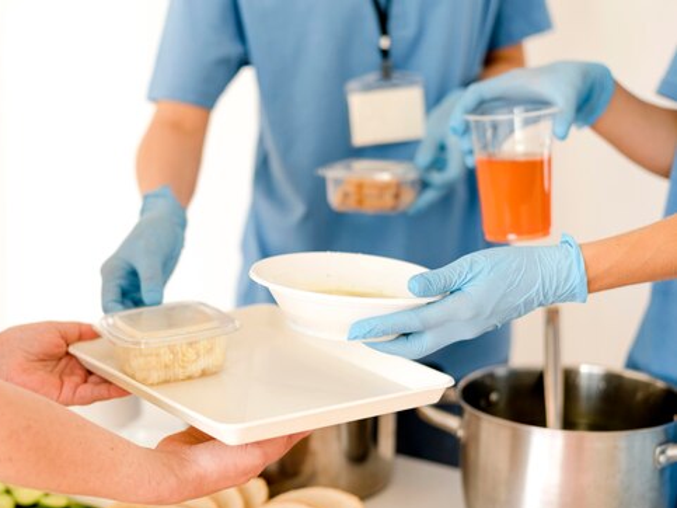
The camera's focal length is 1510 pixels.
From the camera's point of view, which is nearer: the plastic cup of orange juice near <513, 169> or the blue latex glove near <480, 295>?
The blue latex glove.
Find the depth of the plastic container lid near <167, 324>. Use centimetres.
136.0 centimetres.
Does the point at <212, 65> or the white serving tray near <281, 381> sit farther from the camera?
The point at <212, 65>.
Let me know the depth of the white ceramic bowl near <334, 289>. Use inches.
54.8 inches.
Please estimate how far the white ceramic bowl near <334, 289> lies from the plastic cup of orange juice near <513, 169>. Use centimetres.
25.1 centimetres.
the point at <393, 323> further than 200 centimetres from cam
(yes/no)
No.
